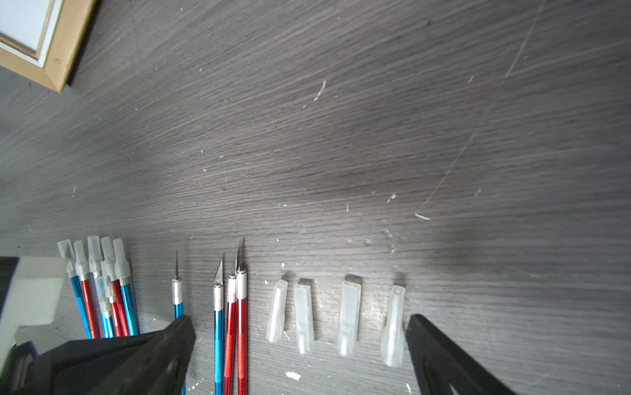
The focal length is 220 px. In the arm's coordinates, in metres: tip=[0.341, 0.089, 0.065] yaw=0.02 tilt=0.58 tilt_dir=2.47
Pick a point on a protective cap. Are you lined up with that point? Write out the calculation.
Protective cap: at (393, 338)
Where the gripper would land: (344, 274)
Gap right in the picture ≈ 0.031 m
Gap up in the picture ≈ -0.030 m
Picture right, in the arm's axes = (cos(yaw), sin(yaw)) = (cos(0.02), sin(0.02)) = (1.000, 0.020)
Picture up, in the arm's axes = (-sin(yaw), cos(yaw)) = (-0.020, 1.000)
Move = gap right × picture right + gap up × picture up = 0.031 × (1.000, 0.020) + (-0.030) × (-0.020, 1.000) = (0.032, -0.029) m
Target = tip + move = (0.341, 0.089) + (0.032, -0.029) = (0.373, 0.060) m
Distance to move = √(0.032² + (-0.029)²) = 0.043 m
Lined up (within 0.02 m)? 0.043 ≥ 0.02, so no
